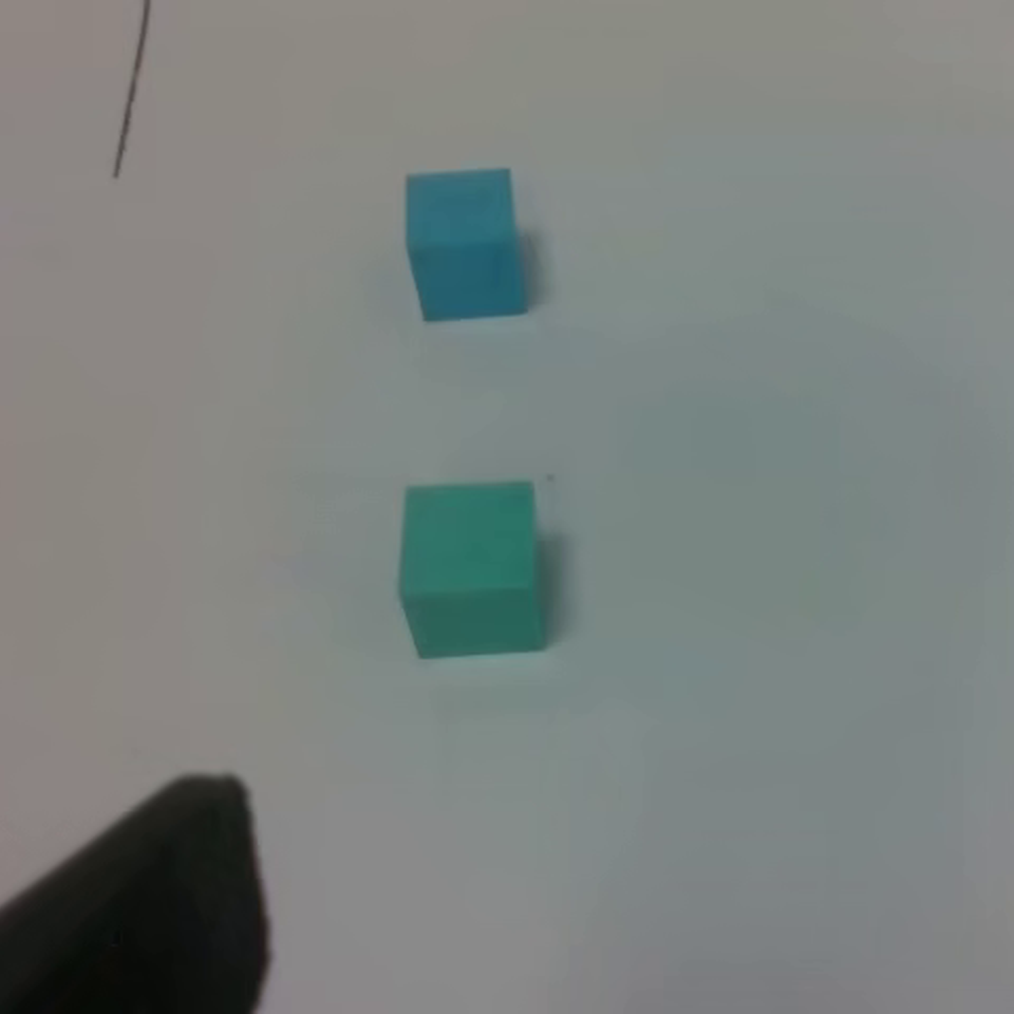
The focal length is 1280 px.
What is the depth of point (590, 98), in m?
0.61
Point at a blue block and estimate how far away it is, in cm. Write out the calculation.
Pixel: (459, 212)
Opposite edges: (454, 174), (473, 317)
Size in pixels = √((473 - 454)² + (317 - 174)²) = 144 px
True size ≈ 5.4 cm
Depth = focal length × true size / size in pixels = 1280 × 5.4 / 144 = 48.0 cm
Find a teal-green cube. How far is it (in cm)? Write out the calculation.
Pixel: (467, 543)
Opposite edges: (463, 486), (475, 652)
Size in pixels = √((475 - 463)² + (652 - 486)²) = 166 px
True size ≈ 5.3 cm
Depth = focal length × true size / size in pixels = 1280 × 5.3 / 166 = 40.9 cm
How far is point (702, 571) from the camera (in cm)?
43.5
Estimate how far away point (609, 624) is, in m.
0.42
